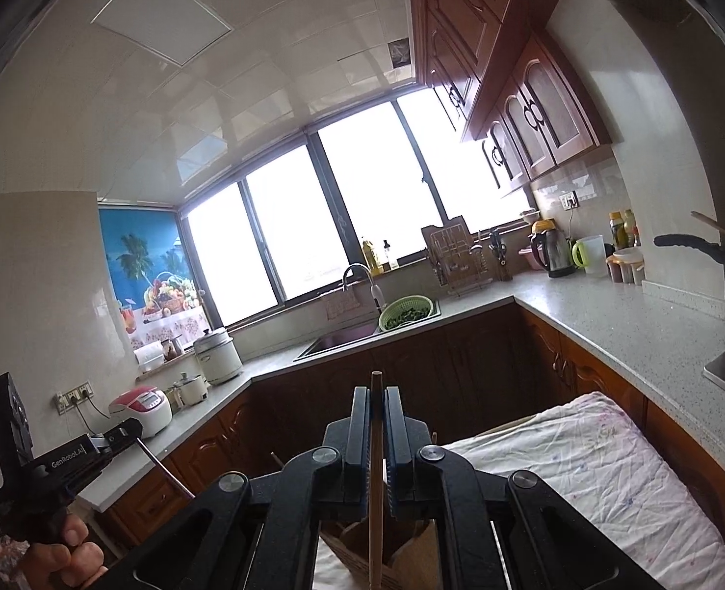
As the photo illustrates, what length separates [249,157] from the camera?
6.991 feet

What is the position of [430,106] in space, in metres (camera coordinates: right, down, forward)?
(0.480, -1.386, 1.860)

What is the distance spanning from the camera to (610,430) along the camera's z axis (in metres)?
0.337

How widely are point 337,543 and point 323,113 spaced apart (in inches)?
91.76

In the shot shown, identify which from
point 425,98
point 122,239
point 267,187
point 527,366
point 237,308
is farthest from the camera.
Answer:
point 237,308

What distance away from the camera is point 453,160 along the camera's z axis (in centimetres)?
189.7

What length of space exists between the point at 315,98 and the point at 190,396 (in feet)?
6.359

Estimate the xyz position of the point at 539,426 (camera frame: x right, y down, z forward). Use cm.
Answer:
(32.5, 23.7, 44.9)

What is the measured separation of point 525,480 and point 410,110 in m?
2.336

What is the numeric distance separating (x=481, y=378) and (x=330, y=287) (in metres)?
1.239

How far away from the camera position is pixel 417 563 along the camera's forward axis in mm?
204

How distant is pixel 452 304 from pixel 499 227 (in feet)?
2.473

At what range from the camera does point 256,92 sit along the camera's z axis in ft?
4.481

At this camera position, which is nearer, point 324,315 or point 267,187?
point 324,315

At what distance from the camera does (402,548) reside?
0.201 metres

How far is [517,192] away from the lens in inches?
70.73

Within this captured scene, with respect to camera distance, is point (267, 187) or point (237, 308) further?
point (237, 308)

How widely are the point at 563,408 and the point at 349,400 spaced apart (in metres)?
1.148

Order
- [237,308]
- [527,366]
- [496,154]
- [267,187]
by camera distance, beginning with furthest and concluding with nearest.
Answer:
1. [237,308]
2. [267,187]
3. [496,154]
4. [527,366]

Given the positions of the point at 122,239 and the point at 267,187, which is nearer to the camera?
the point at 122,239

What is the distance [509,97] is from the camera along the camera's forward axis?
3.157 feet

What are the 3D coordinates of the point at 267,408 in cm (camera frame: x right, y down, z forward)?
(-54.7, 63.6, 156.9)

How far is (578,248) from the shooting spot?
0.975 m
